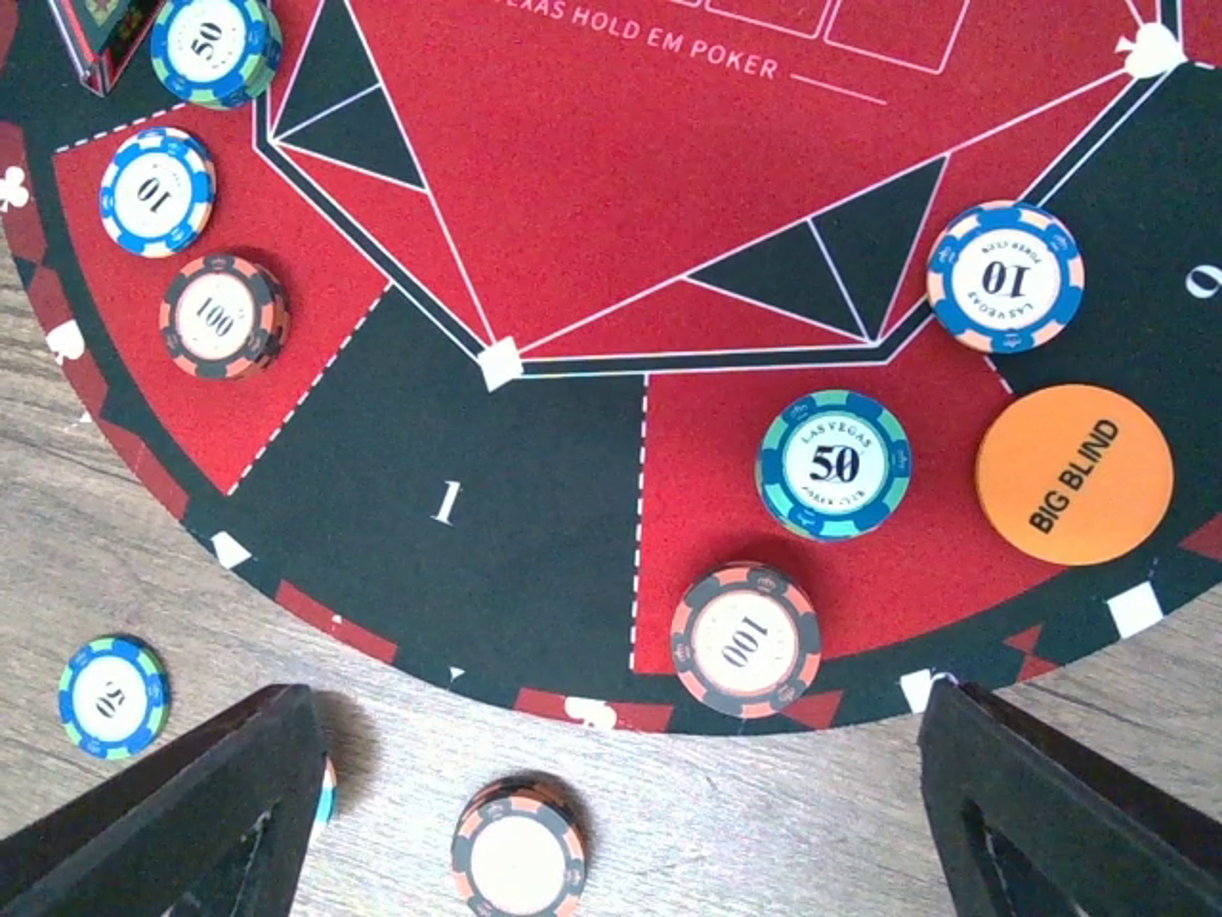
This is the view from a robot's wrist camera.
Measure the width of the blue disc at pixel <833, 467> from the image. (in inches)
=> I'd estimate 1.6 inches.
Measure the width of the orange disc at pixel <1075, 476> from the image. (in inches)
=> I'd estimate 2.0 inches.
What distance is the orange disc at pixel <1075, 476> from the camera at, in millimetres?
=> It's 199 millimetres away.
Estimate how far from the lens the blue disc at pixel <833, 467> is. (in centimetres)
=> Approximately 20.3 centimetres.
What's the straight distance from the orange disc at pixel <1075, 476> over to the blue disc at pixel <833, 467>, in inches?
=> Close to 2.6 inches.
